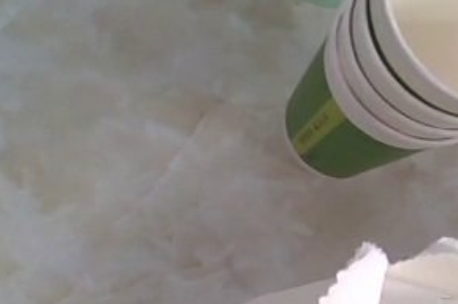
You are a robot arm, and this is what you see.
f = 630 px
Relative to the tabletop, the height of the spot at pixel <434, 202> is 0.0 inches.
